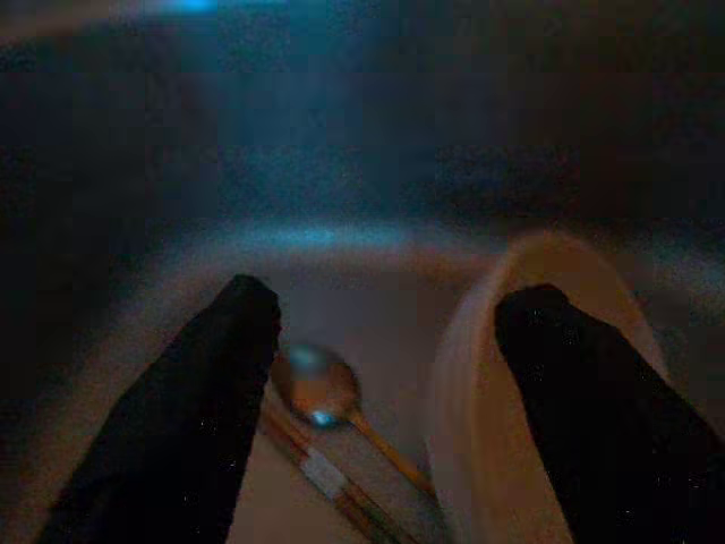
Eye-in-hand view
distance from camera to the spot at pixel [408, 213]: 28.6 cm
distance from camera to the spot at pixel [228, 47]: 23.4 cm
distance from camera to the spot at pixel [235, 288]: 9.6 cm
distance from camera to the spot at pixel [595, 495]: 7.0 cm
